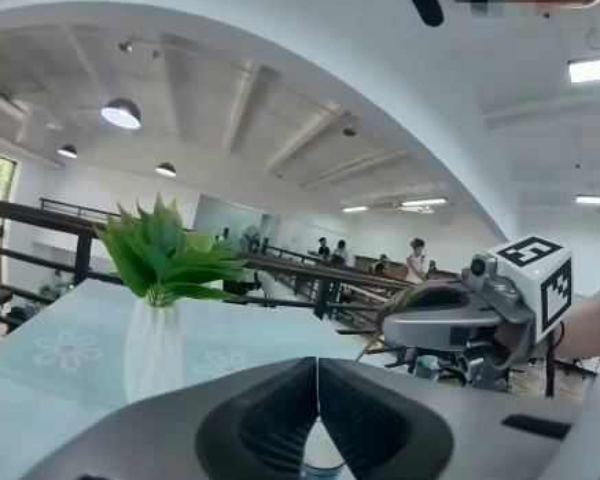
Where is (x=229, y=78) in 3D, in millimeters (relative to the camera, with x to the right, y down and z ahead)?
(-1152, -2602, 2841)

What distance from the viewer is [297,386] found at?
0.270 feet

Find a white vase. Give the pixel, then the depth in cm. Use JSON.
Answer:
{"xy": [155, 349], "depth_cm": 18.4}

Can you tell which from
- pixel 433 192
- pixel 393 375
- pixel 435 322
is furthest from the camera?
pixel 433 192

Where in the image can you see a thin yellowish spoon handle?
(370, 344)

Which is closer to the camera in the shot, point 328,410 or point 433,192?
point 328,410

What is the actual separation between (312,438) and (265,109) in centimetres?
427.3

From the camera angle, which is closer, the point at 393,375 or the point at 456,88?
the point at 393,375

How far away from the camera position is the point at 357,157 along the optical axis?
13.448 ft

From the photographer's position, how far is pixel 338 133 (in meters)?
3.538

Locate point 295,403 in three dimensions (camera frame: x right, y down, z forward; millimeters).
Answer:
(-3, 75, 79)

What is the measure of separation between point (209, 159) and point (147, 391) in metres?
5.581

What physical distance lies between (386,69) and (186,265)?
1.932m

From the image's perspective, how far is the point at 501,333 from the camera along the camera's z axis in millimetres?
123

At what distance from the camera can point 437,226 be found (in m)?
4.385

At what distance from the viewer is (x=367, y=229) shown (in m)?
5.614

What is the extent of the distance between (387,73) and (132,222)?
1914 mm

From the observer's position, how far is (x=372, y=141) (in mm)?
3436

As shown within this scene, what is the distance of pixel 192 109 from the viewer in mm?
3615
